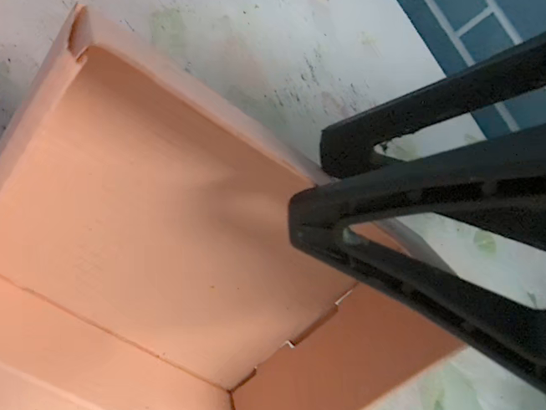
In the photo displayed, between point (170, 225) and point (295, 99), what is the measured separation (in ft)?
0.87

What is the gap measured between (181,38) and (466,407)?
0.929 ft

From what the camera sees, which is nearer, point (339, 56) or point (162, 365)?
point (162, 365)

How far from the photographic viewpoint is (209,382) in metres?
0.25

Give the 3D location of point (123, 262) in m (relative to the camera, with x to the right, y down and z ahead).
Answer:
(-0.054, 0.020, 0.204)

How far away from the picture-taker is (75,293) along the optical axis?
0.680 ft

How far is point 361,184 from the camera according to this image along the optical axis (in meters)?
0.16

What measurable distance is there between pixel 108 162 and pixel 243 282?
7.1 centimetres

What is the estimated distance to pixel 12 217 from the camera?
7.11 inches

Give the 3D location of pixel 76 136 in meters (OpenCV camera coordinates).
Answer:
(-0.060, -0.020, 0.170)

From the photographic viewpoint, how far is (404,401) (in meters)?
0.37

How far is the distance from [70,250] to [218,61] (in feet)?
0.76

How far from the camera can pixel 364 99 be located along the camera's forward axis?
1.729ft

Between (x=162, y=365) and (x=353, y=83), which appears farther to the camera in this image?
(x=353, y=83)

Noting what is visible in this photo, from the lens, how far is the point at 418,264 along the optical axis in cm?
16.9

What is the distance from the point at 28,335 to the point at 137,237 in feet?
0.18

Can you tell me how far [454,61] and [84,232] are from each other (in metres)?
0.62

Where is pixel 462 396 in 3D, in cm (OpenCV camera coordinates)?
(11.1, 11.6, 42.1)

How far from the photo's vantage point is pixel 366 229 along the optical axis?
18.9cm

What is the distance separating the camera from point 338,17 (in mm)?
573
